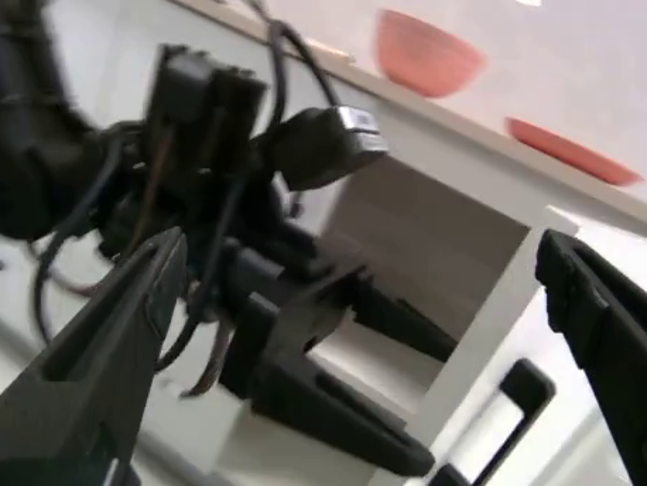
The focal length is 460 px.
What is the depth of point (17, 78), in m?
0.240
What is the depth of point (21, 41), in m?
0.243
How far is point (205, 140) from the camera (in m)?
0.218
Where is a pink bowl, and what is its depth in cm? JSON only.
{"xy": [430, 62], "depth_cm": 52.8}
